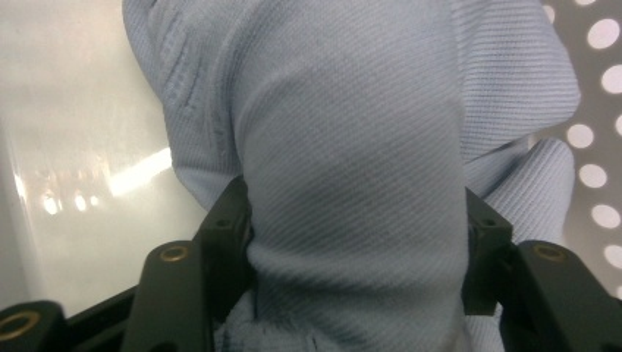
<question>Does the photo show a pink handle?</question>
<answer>no</answer>
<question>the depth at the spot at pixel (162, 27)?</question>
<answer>about 8.3 cm</answer>
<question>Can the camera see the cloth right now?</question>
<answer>yes</answer>
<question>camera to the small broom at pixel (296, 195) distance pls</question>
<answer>no small broom in view</answer>
